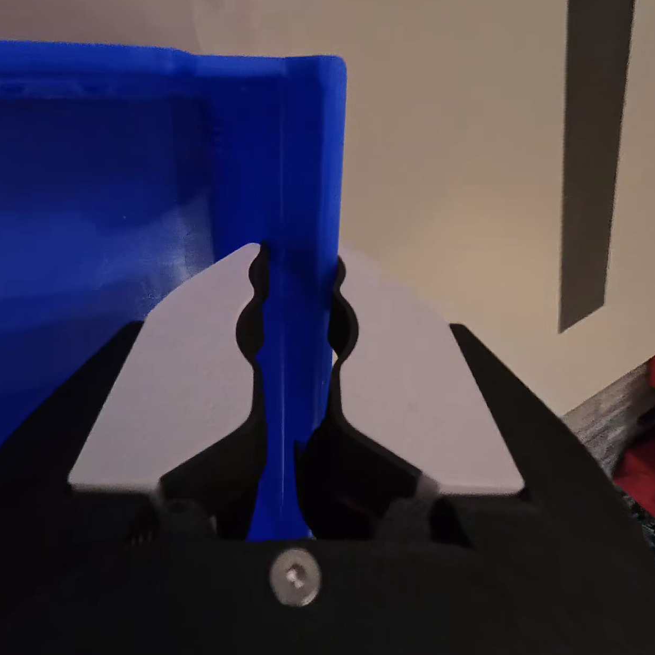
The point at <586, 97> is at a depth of 24.9 centimetres.
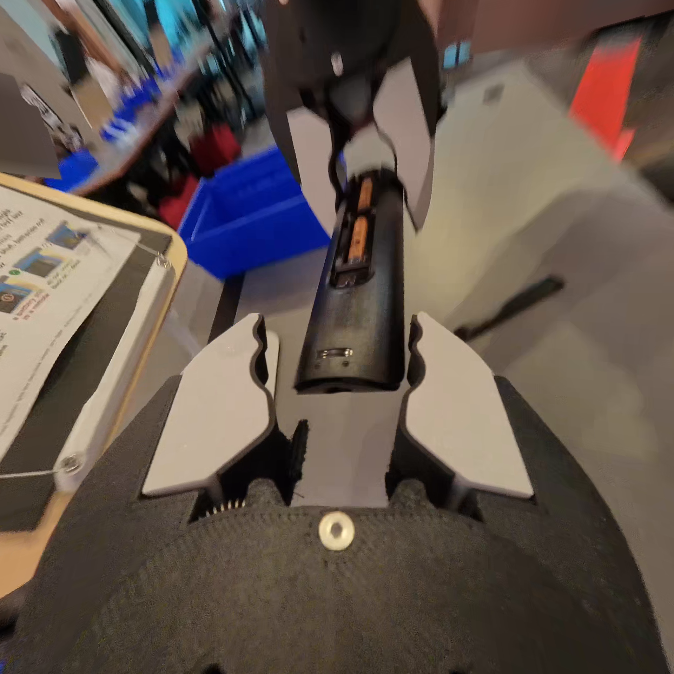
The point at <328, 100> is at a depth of 17.9 centimetres.
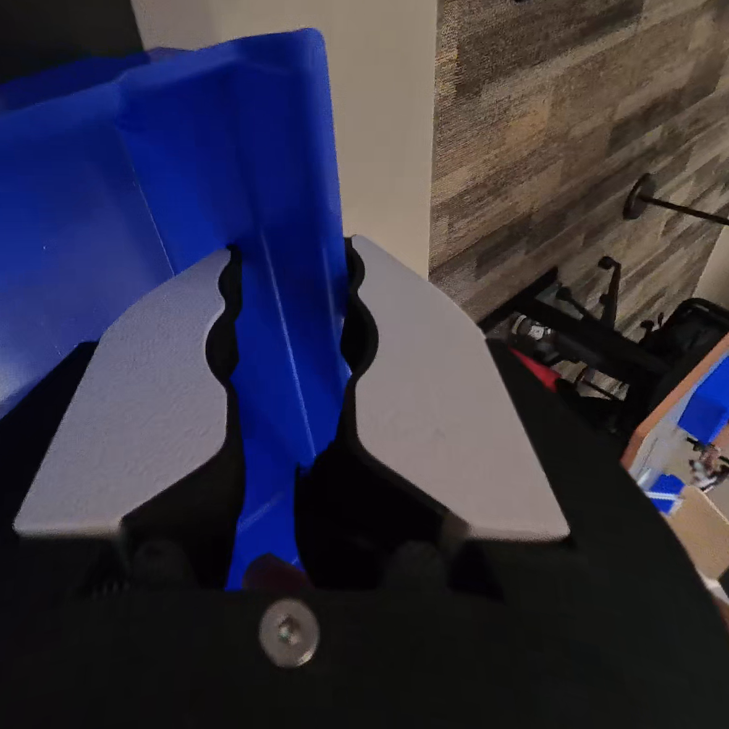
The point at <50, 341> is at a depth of 16.8 centimetres.
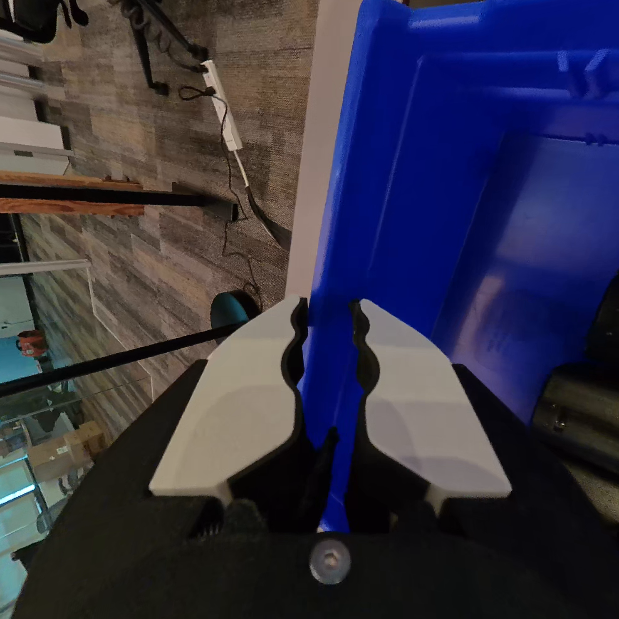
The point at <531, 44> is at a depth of 9.0 centimetres.
